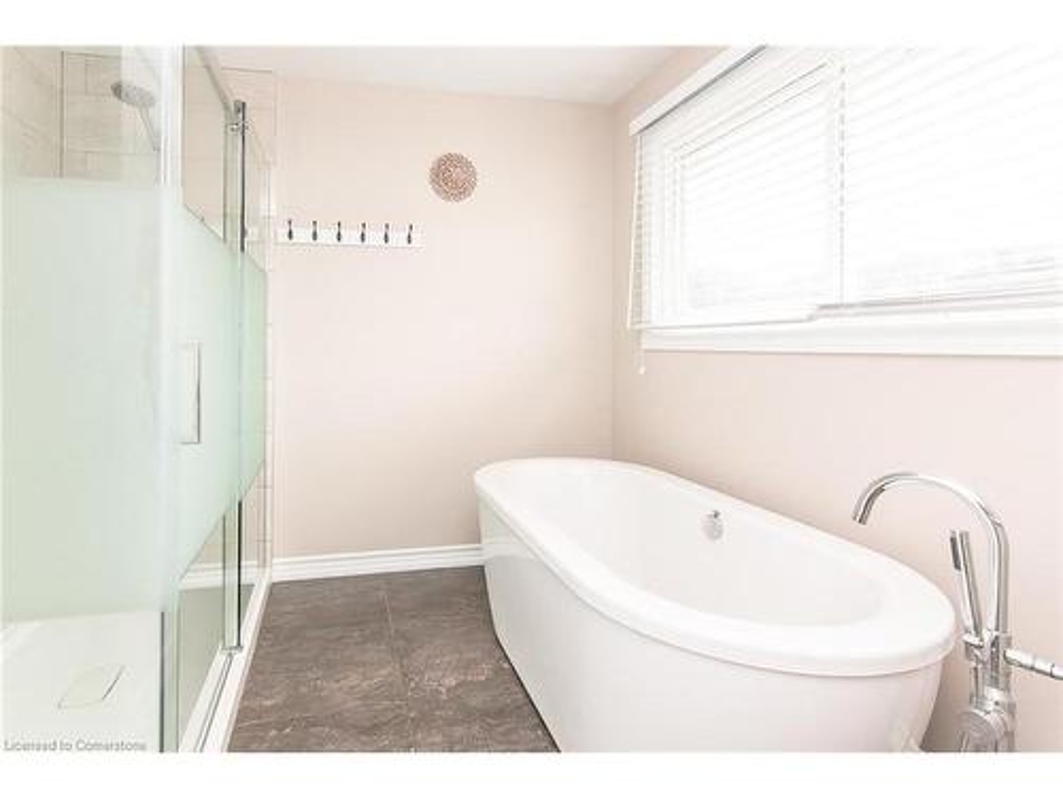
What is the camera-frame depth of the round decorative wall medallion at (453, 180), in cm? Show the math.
Opposite edges: (453, 152), (453, 202)
True size across the line of sight ~ 24.1 cm
Size in pixels = 202 - 152 = 50 px
Focal length ~ 670 px
Depth = focal length * true size / size in pixels = 670 * 24.1 / 50 = 322.9 cm
